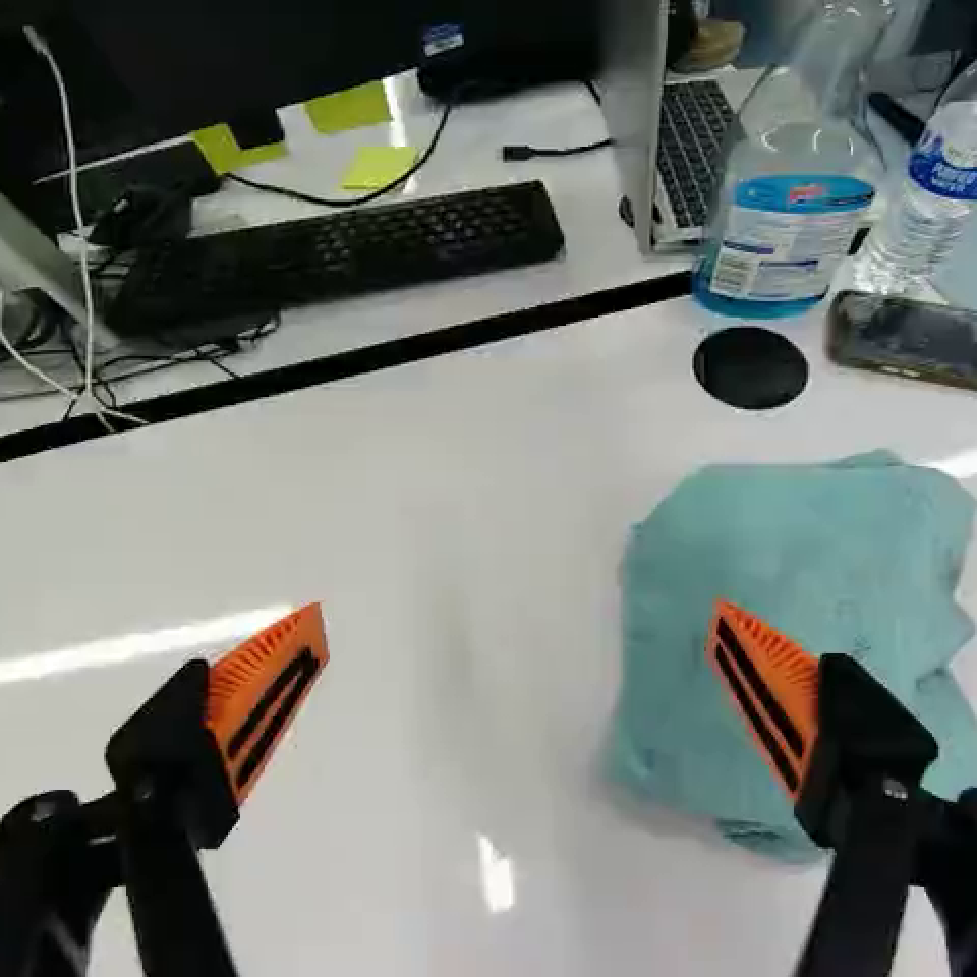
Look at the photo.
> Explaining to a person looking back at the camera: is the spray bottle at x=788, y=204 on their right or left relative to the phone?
Right
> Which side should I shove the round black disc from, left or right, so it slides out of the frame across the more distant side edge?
Right
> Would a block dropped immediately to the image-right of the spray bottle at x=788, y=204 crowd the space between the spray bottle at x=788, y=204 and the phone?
Yes
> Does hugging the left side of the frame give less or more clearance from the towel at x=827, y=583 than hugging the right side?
More
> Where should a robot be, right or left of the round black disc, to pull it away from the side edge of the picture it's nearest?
Left
